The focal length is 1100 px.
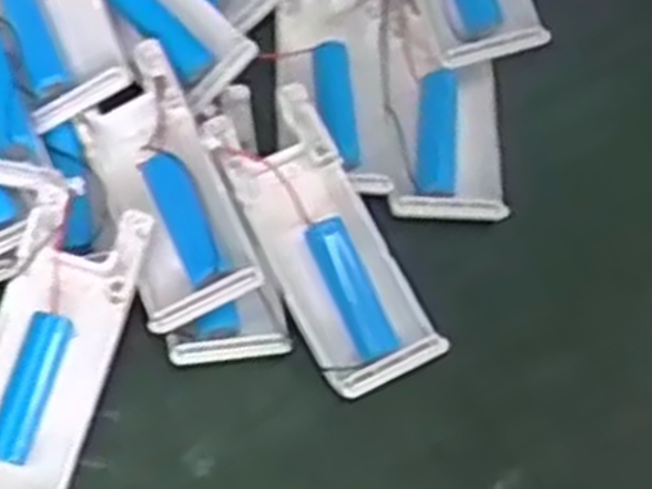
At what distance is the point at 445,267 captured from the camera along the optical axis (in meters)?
0.39

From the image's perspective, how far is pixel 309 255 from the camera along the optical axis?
0.38m

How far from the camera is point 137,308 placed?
1.179 feet

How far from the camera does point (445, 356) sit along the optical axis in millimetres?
374

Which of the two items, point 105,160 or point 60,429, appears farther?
point 105,160

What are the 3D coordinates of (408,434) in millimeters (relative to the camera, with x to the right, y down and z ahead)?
(27, 63, 366)

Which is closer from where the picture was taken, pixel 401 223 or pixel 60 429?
pixel 60 429

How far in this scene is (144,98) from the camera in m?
0.39

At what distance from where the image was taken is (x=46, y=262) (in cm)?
35.4

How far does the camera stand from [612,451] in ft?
1.23

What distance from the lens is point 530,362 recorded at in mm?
382

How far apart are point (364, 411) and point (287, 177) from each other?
87mm

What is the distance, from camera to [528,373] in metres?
0.38

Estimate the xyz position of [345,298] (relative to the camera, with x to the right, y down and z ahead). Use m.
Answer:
(0.006, 0.018, 0.372)

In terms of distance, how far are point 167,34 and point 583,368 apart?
18.7cm

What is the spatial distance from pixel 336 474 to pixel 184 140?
0.408 ft

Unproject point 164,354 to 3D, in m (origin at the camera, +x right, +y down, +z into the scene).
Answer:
(-0.053, 0.036, 0.361)

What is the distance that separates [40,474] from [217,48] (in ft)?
0.55

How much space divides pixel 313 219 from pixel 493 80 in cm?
9.1

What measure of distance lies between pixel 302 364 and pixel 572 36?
176 millimetres
